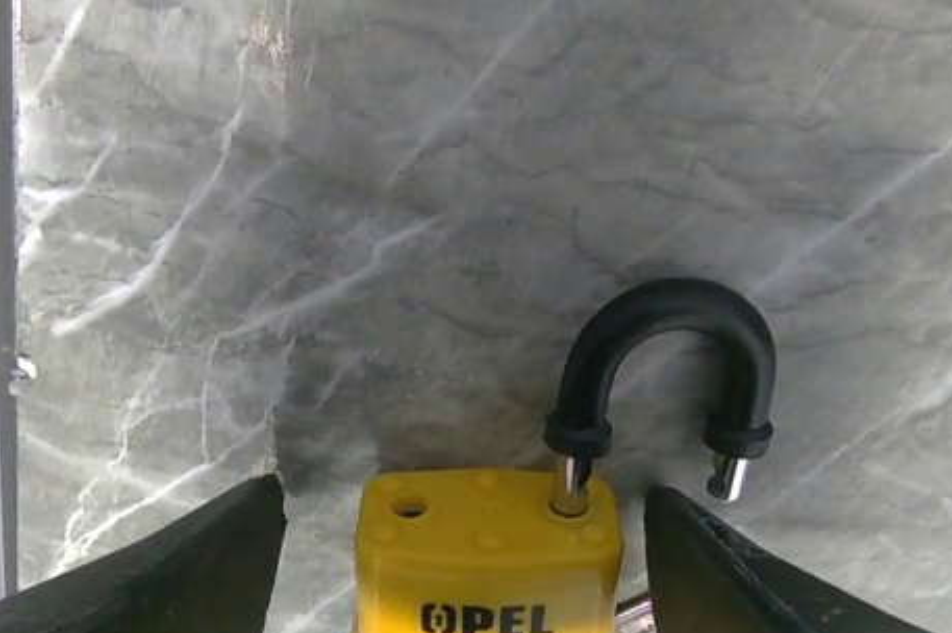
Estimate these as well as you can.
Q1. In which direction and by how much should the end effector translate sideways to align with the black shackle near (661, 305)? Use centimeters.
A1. Right 3.1 cm

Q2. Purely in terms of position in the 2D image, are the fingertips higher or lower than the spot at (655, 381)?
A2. Lower

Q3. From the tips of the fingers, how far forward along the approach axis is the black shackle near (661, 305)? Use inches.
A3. 0.3 in

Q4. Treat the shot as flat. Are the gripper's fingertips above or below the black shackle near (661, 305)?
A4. Below

